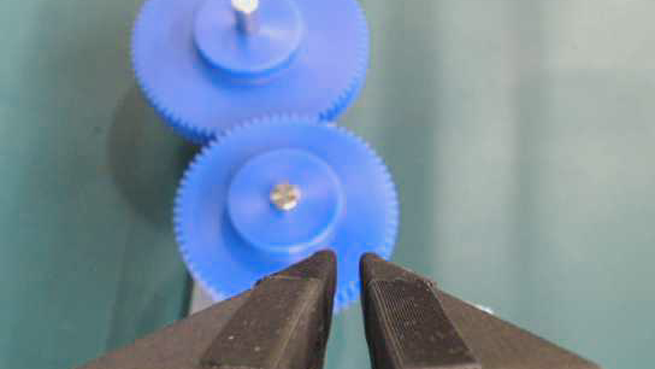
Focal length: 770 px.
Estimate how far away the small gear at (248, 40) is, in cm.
39.2
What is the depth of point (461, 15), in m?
0.471
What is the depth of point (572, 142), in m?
0.440
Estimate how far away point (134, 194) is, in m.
0.421
